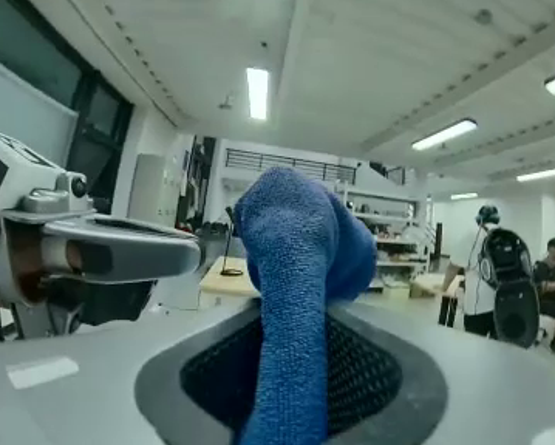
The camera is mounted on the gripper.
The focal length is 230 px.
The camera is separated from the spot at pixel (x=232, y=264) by 209 cm.
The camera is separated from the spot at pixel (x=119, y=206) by 285 cm.
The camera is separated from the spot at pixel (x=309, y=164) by 529 cm.
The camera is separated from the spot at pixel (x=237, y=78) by 243 cm.
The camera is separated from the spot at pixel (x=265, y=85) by 198 cm.
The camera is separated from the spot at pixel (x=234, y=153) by 530 cm.
